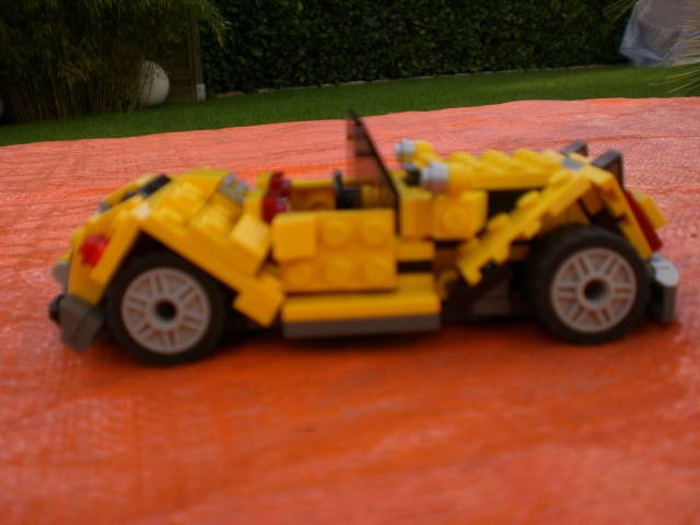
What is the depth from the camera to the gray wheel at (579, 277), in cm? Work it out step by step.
Edge pixels: (524, 284), (648, 284)
Physical size parallel to the image plane ≈ 2.7 cm
Apparent size = 648 − 524 = 124 px
Focal length ≈ 770 px
Depth = focal length × physical size / apparent size = 770 × 2.7 / 124 = 16.8 cm
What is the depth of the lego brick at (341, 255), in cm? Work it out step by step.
Edge pixels: (272, 253), (396, 248)
Physical size parallel to the image plane ≈ 2.6 cm
Apparent size = √((396 − 272)² + (253 − 248)²) = 124 px
Depth = focal length × physical size / apparent size = 770 × 2.6 / 124 = 16.1 cm
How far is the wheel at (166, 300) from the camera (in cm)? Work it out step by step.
Edge pixels: (106, 307), (226, 307)
Physical size parallel to the image plane ≈ 2.5 cm
Apparent size = 226 − 106 = 120 px
Depth = focal length × physical size / apparent size = 770 × 2.5 / 120 = 16.0 cm
